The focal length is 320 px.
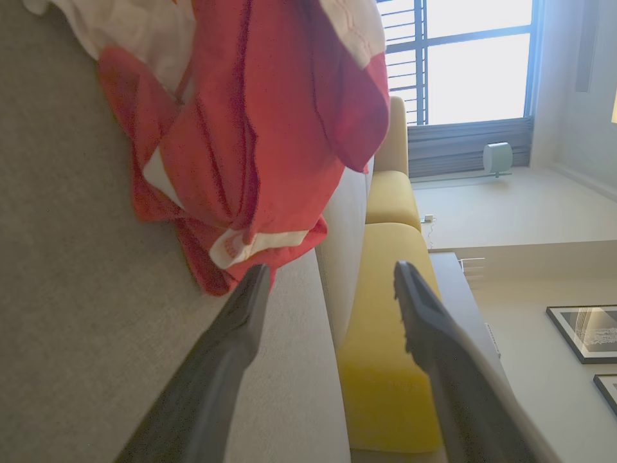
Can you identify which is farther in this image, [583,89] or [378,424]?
[583,89]

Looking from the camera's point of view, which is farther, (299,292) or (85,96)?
(299,292)

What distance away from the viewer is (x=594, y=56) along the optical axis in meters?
2.626

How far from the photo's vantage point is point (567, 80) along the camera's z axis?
305.3 cm

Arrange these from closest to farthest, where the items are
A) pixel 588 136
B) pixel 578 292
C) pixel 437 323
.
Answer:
pixel 437 323 → pixel 578 292 → pixel 588 136

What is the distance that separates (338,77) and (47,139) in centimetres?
12.3

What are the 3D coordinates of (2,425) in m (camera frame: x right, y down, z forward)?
(-0.104, 0.066, 0.104)

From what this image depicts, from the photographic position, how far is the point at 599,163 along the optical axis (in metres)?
2.617

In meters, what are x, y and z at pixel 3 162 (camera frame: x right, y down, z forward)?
(-0.104, -0.024, 0.110)

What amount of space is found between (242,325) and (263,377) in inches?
8.14

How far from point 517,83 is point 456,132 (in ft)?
2.831

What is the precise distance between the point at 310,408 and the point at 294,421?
0.173 ft

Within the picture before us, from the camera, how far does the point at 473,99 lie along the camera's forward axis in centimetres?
358.5

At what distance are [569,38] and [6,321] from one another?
4.376m

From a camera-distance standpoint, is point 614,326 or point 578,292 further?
point 578,292

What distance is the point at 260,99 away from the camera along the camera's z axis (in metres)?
0.139

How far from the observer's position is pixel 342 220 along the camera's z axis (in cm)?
85.6

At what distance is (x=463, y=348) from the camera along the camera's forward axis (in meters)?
0.067

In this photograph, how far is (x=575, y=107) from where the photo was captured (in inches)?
116.74

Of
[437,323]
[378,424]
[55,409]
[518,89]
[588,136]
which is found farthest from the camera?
[518,89]

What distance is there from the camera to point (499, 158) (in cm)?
306.2

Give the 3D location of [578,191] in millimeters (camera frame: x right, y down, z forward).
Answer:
(2398, -363, 2599)

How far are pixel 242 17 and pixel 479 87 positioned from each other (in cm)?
424.3
